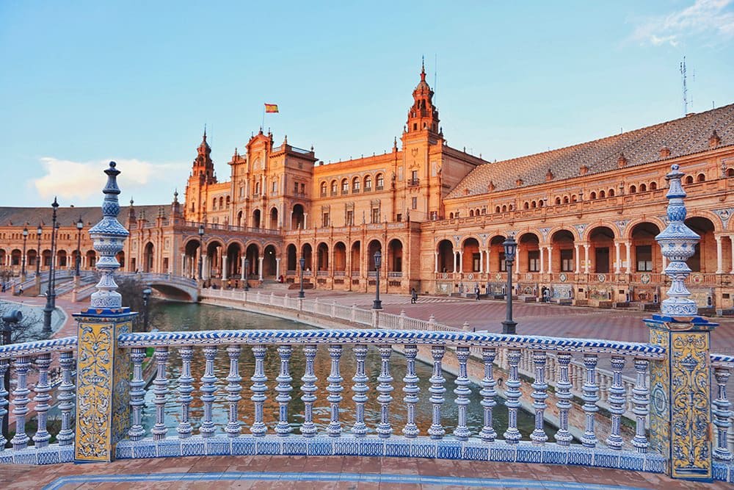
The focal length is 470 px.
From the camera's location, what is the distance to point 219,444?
4.00 m

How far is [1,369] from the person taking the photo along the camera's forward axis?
13.0ft

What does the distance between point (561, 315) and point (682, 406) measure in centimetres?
2094

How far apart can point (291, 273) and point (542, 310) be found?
35822 millimetres

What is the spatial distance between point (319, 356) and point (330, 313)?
7.61m

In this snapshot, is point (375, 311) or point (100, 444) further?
point (375, 311)

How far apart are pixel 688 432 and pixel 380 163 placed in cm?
5296

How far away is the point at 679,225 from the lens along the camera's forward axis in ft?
13.5

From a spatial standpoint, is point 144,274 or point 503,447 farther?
point 144,274

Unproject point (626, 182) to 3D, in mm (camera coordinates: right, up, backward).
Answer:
(19042, 4579, -34688)

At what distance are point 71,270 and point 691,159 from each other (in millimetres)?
50396

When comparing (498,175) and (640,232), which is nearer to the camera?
(640,232)

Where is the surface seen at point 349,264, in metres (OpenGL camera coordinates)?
(-1.76, -1.95, -48.31)

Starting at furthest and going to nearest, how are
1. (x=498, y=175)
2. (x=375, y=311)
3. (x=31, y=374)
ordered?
(x=498, y=175)
(x=375, y=311)
(x=31, y=374)

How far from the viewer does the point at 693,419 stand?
367cm

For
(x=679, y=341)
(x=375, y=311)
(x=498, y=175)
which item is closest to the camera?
(x=679, y=341)

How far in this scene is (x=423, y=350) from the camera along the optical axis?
16422mm

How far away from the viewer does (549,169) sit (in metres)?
42.6

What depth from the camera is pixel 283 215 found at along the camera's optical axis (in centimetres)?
5816

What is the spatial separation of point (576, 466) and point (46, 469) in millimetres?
4220

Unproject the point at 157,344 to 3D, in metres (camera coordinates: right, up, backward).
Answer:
(-1.74, -0.83, -3.92)

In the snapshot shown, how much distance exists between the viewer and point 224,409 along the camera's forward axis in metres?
10.6

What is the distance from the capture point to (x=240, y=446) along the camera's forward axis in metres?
3.99
